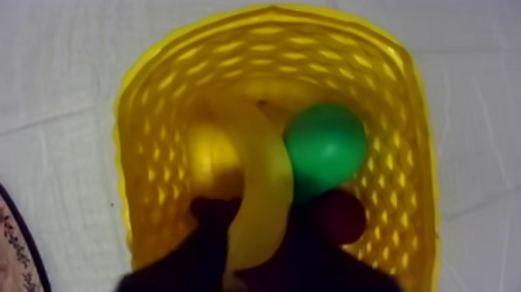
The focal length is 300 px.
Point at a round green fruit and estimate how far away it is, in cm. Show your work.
Position in the image: (326, 148)
Opposite edges: (319, 103), (333, 187)
Span in pixels = √((333 - 319)² + (187 - 103)²) = 85 px
Real span ≈ 5.9 cm
Distance = focal length · real span / span in pixels = 300 · 5.9 / 85 = 20.8 cm
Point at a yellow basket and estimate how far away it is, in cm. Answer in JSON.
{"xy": [153, 164], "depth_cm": 16.7}
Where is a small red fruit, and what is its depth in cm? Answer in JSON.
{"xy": [346, 219], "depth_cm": 20.9}
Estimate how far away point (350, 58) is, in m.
0.189
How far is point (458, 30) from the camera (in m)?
0.280
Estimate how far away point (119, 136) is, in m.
0.141
